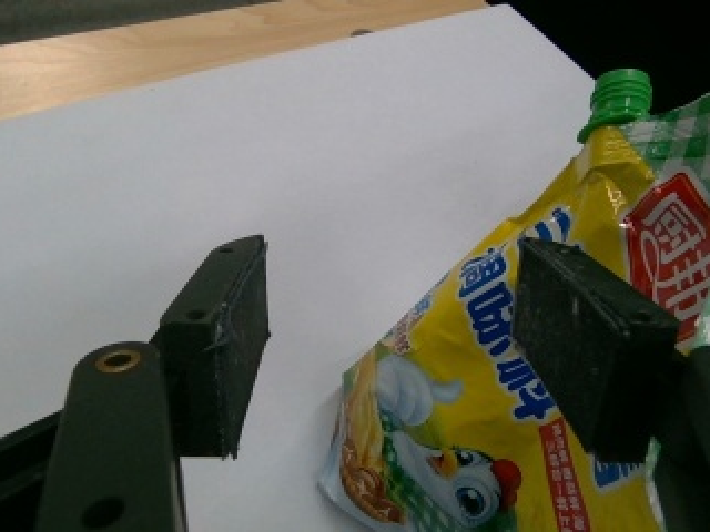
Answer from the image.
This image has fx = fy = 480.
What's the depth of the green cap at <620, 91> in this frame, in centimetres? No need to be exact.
15 cm
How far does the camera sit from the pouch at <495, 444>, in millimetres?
162 mm
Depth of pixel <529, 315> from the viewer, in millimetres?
101 mm
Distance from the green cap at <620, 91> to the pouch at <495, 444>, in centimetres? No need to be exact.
12 cm
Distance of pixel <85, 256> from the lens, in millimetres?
246 mm
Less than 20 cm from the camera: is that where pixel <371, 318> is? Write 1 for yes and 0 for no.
0
